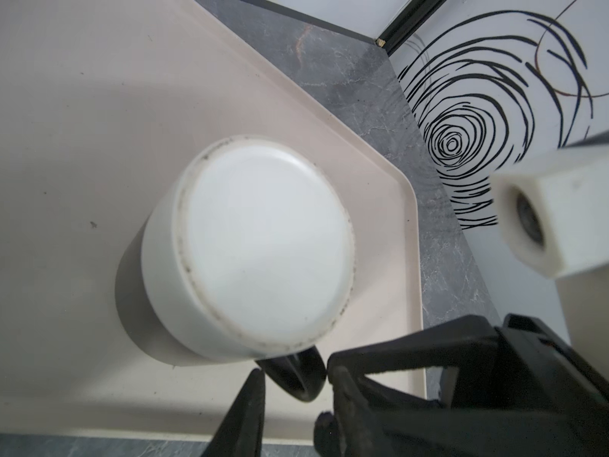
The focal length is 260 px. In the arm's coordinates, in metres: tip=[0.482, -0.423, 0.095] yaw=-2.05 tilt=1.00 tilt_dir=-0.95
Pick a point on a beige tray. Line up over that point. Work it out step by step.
Beige tray: pixel (55, 118)
Going straight down, the gripper lands at: (218, 366)
Error right in the picture: about -0.106 m
Error up in the picture: about 0.120 m
Picture right, in the arm's axes = (cos(yaw), sin(yaw)) = (cos(-2.05), sin(-2.05)) = (-0.461, -0.887)
Picture up, in the arm's axes = (-sin(yaw), cos(yaw)) = (0.887, -0.461)
Move = error right * picture right + error up * picture up = -0.106 * (-0.461, -0.887) + 0.120 * (0.887, -0.461) = (0.155, 0.039) m
Target = tip + move = (0.482, -0.423) + (0.155, 0.039) = (0.637, -0.384) m
Length of the move = sqrt(0.155^2 + 0.039^2) = 0.160 m
Lined up to begin with (within 0.02 m)? 0.160 >= 0.02, so no
